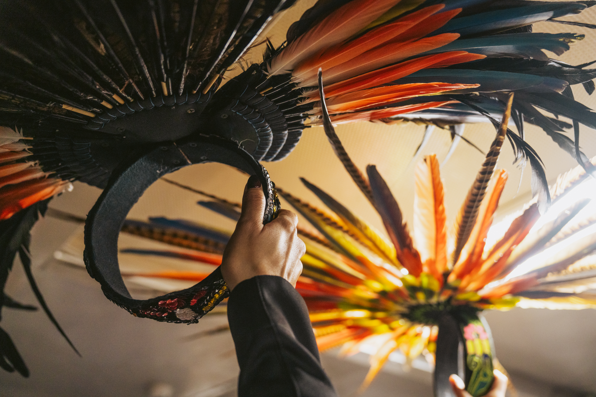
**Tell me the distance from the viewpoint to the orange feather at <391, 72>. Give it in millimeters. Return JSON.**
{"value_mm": 478}

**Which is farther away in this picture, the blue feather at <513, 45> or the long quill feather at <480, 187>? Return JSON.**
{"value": "long quill feather"}

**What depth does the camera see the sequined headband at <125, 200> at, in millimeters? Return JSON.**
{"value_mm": 516}

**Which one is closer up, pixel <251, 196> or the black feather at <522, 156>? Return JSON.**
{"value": "pixel <251, 196>"}

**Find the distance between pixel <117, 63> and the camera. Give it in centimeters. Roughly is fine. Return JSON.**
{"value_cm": 40}

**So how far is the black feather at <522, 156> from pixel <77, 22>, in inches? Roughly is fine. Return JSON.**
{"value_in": 20}

